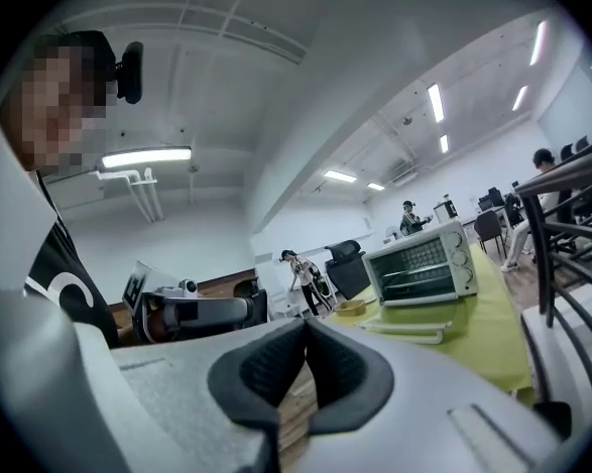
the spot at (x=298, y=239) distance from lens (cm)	398.4
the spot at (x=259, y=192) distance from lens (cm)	275.2
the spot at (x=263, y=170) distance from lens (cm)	253.1
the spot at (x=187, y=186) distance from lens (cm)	261.0
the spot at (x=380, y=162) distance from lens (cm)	419.5
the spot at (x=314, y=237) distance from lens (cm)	427.8
